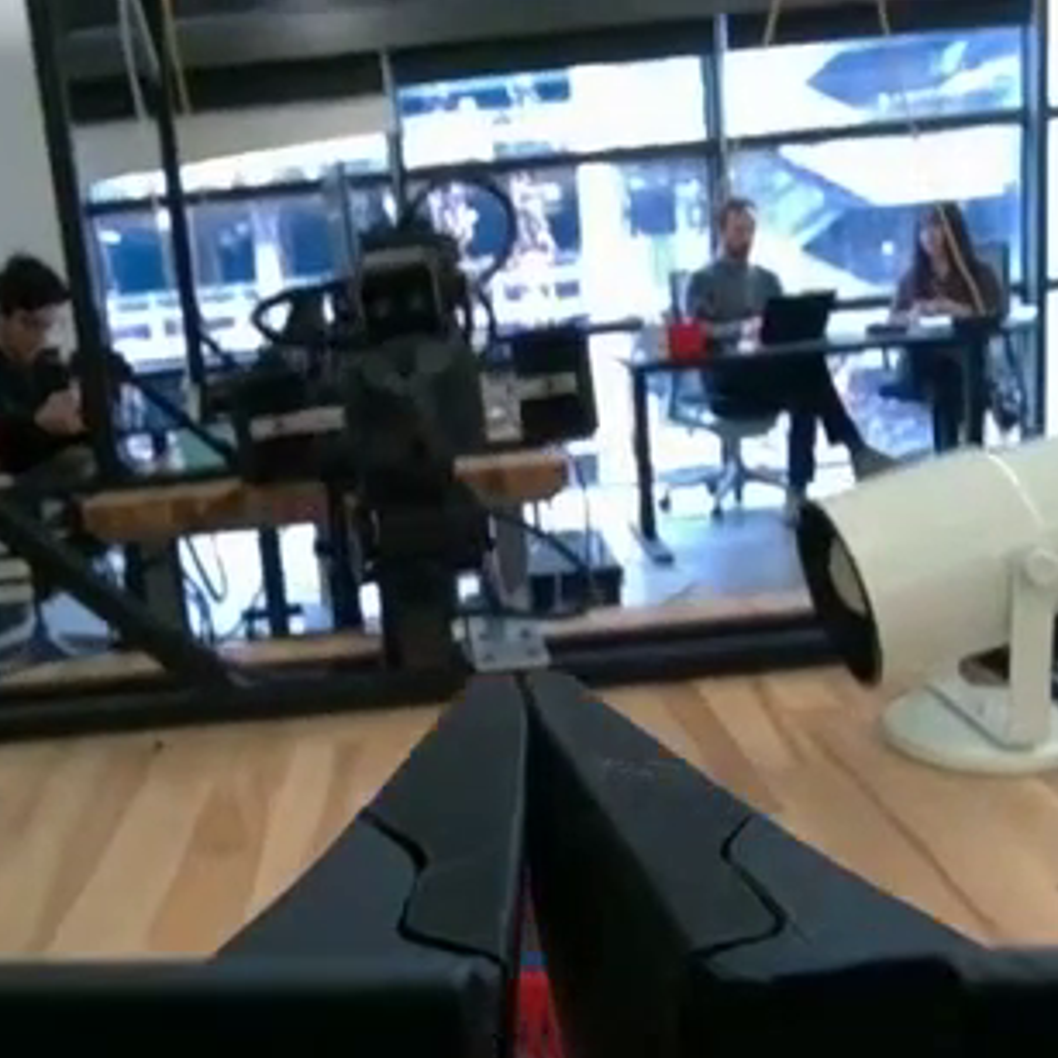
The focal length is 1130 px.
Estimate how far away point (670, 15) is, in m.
3.913
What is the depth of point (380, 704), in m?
0.756
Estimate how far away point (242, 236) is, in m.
3.757
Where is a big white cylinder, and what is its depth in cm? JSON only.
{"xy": [970, 511], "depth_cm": 56.1}
